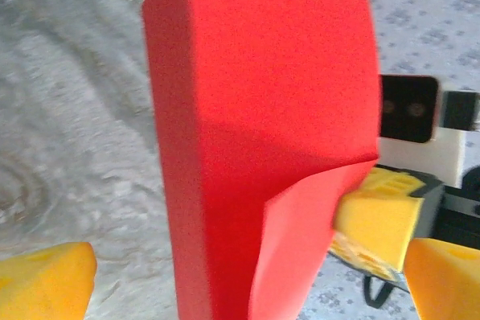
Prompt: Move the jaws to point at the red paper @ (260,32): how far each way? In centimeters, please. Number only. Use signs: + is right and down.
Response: [+0.4, -5.8]

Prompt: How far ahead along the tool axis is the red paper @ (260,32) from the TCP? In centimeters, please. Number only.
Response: 4.6

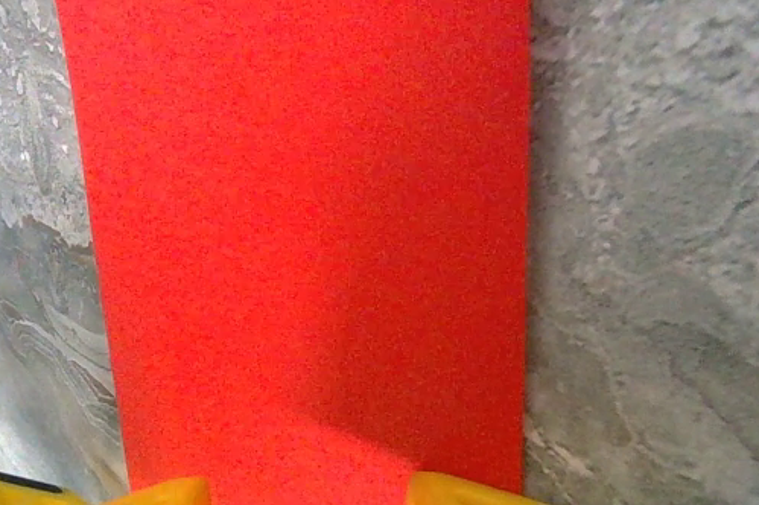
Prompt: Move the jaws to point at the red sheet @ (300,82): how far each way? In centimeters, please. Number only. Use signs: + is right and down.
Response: [-0.2, -6.1]

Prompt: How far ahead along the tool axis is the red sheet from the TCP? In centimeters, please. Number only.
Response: 2.1

